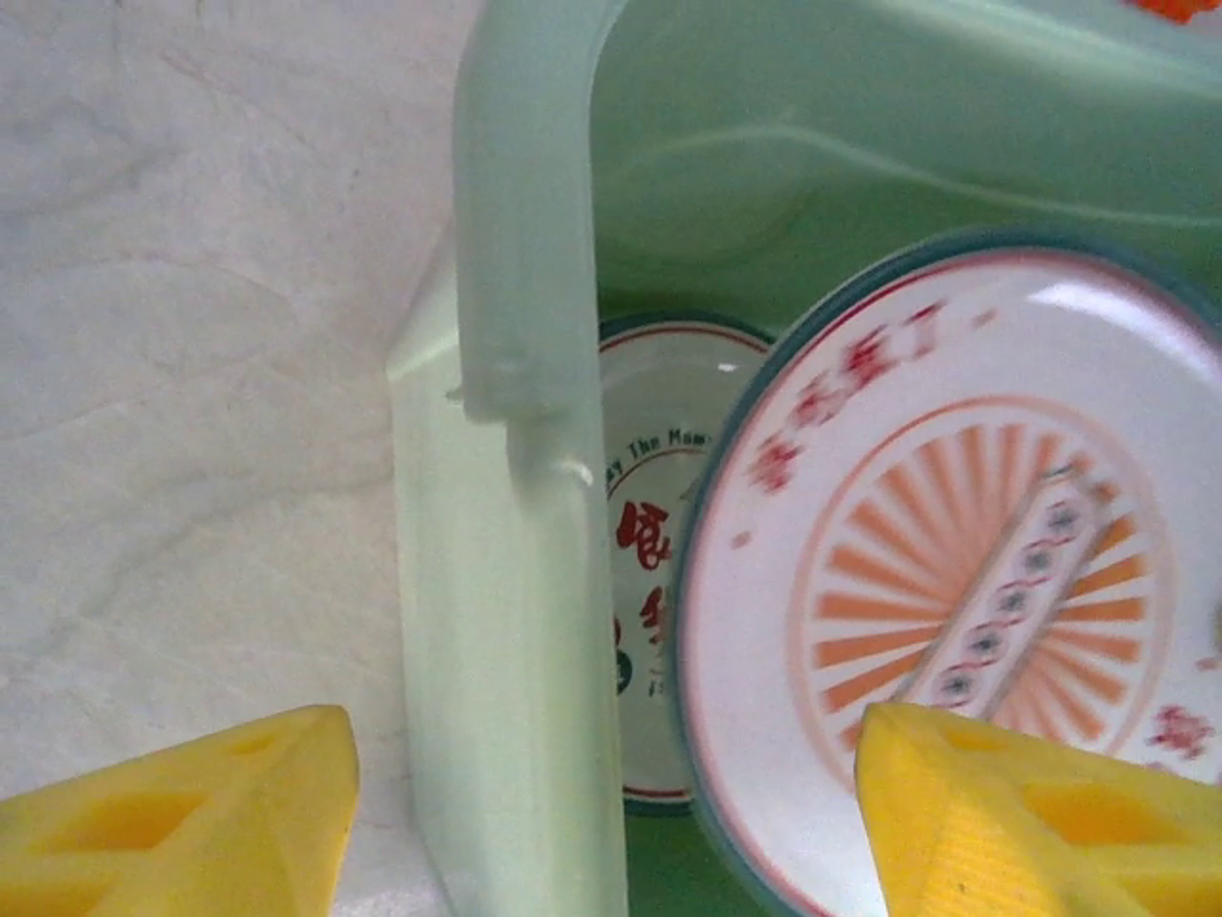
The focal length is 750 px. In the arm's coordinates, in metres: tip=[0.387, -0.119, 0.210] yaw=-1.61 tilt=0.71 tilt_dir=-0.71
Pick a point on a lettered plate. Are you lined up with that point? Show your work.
Lettered plate: at (676, 371)
Going straight down, the gripper lands at: (606, 744)
Error right in the picture ≈ 0.105 m
Error up in the picture ≈ 0.081 m
Picture right, in the arm's axes = (cos(yaw), sin(yaw)) = (cos(-1.61), sin(-1.61)) = (-0.039, -0.999)
Picture up, in the arm's axes = (-sin(yaw), cos(yaw)) = (0.999, -0.039)
Move = error right × picture right + error up × picture up = 0.105 × (-0.039, -0.999) + 0.081 × (0.999, -0.039) = (0.077, -0.108) m
Target = tip + move = (0.387, -0.119) + (0.077, -0.108) = (0.464, -0.227) m
Length of the move = √(0.077² + (-0.108)²) = 0.133 m
Lined up (within 0.02 m)? 0.133 ≥ 0.02, so no
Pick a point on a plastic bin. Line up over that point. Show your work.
Plastic bin: at (728, 153)
Going straight down, the gripper lands at: (606, 744)
Error right in the picture ≈ 0.056 m
Error up in the picture ≈ 0.109 m
Picture right, in the arm's axes = (cos(yaw), sin(yaw)) = (cos(-1.61), sin(-1.61)) = (-0.039, -0.999)
Picture up, in the arm's axes = (-sin(yaw), cos(yaw)) = (0.999, -0.039)
Move = error right × picture right + error up × picture up = 0.056 × (-0.039, -0.999) + 0.109 × (0.999, -0.039) = (0.107, -0.060) m
Target = tip + move = (0.387, -0.119) + (0.107, -0.060) = (0.494, -0.179) m
Length of the move = √(0.107² + (-0.060)²) = 0.123 m
Lined up to begin with (within 0.02 m)? 0.123 ≥ 0.02, so no
